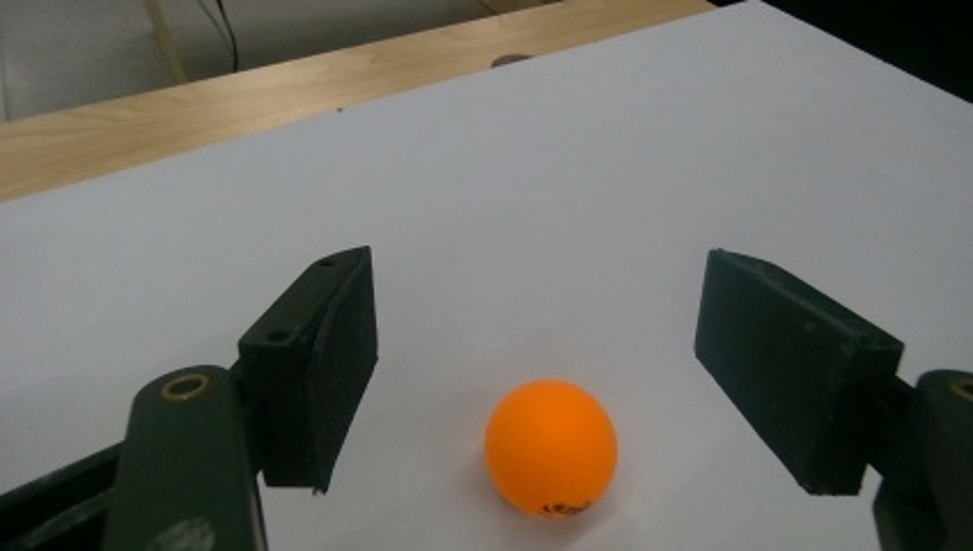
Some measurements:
the orange ball width estimate (meters) = 0.038
estimated depth of the orange ball (meters) = 0.138
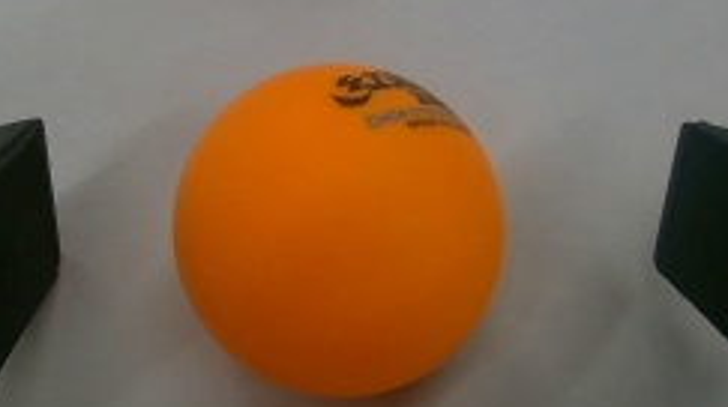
estimated depth of the orange ball @ (337, 210) (meters) = 0.066
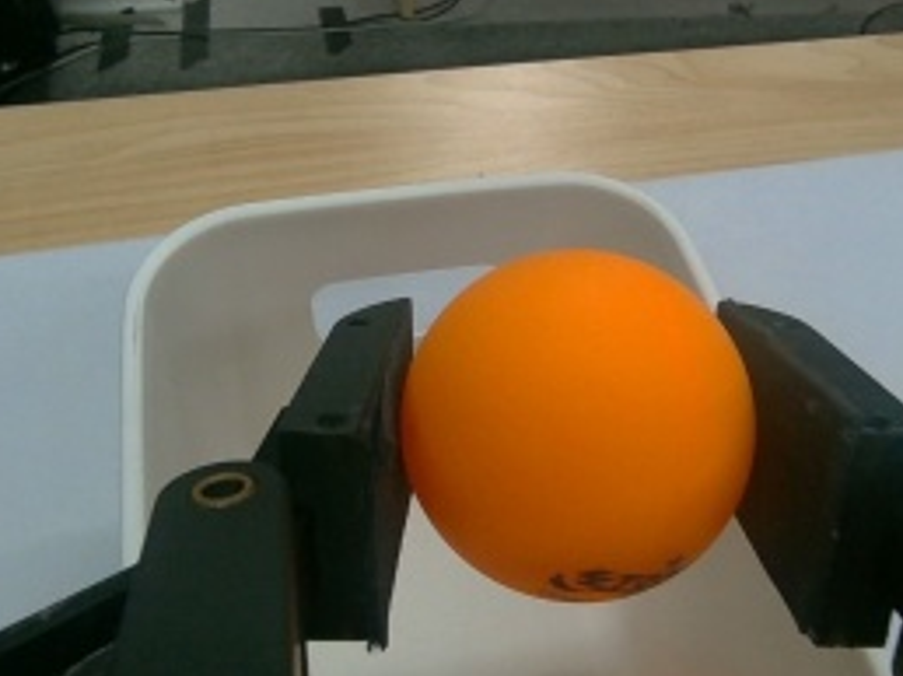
estimated depth of the orange ball @ (575, 425) (meters) = 0.080
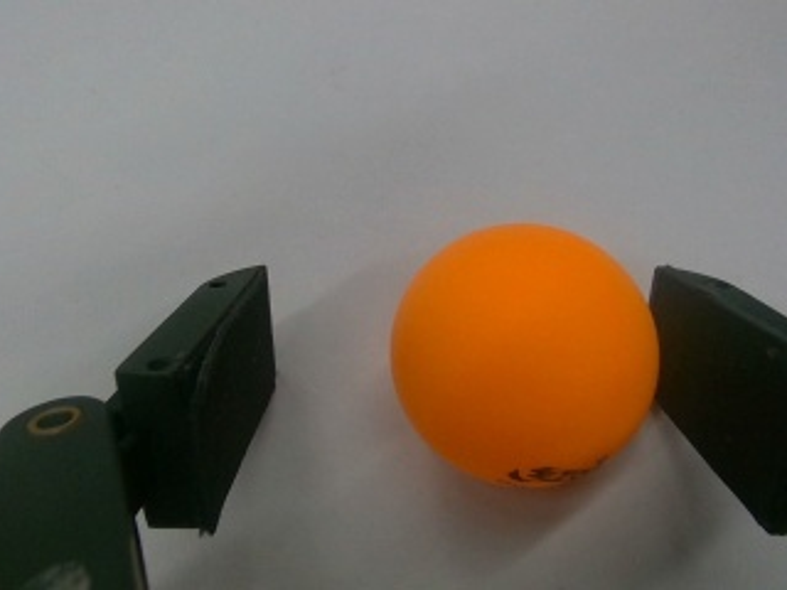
estimated depth of the orange ball (meters) = 0.069
